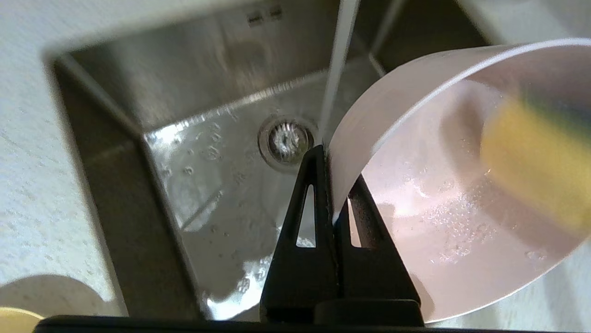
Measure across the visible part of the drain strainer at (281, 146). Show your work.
True size ~ 10.9 cm
Edge pixels: (271, 167), (297, 116)
Apparent size = sqrt((297 - 271)**2 + (167 - 116)**2) = 57 px
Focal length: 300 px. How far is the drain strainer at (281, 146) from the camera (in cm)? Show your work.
Distance from the camera = focal length * true size / apparent size = 300 * 10.9 / 57 = 57.4 cm
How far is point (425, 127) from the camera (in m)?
0.162
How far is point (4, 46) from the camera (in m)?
0.323
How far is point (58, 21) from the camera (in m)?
0.340
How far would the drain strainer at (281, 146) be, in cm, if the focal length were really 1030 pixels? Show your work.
Distance from the camera = focal length * true size / apparent size = 1030 * 10.9 / 57 = 197.0 cm
